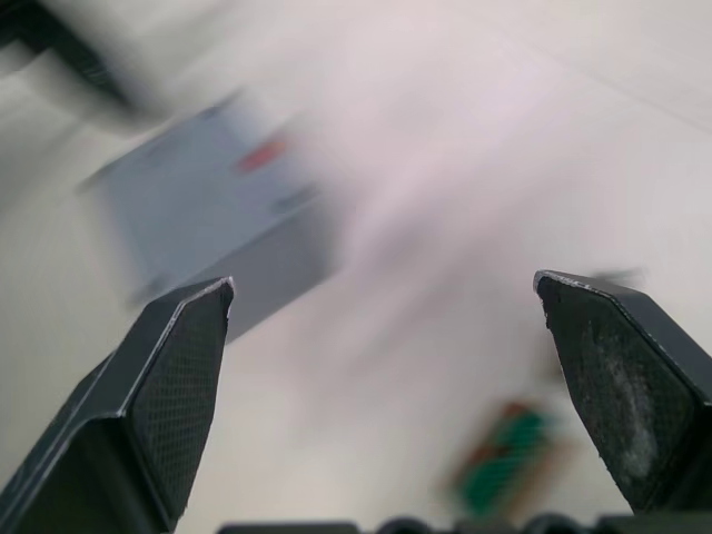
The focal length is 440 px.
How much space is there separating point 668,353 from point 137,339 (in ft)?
0.261

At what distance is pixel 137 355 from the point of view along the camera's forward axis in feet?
0.210

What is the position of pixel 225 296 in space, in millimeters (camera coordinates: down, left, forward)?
(8, 30, 100)

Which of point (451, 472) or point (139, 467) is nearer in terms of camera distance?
point (139, 467)

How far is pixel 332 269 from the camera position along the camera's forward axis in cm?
20.9

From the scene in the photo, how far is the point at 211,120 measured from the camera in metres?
0.189

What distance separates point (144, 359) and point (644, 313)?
79 millimetres

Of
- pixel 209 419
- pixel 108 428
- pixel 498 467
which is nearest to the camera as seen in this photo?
pixel 108 428

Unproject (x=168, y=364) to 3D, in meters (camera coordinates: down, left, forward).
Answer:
(0.016, 0.029, 0.067)

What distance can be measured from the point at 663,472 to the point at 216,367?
0.080 metres

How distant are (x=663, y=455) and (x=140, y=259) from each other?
0.523 ft

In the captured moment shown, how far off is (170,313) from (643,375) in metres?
0.076

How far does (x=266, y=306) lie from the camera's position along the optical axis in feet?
0.640

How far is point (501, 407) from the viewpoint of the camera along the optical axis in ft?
0.530

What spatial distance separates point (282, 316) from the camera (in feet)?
0.674

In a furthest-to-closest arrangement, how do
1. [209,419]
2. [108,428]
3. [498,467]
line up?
[498,467] > [209,419] > [108,428]

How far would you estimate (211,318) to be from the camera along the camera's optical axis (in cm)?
8.9

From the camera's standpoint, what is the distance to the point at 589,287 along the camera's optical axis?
0.082 meters

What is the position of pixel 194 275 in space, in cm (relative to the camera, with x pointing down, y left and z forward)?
(0.4, 5.7, 15.4)

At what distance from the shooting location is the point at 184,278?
5.95 inches

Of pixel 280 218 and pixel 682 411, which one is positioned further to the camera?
pixel 280 218

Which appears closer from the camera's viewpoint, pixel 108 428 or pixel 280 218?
pixel 108 428
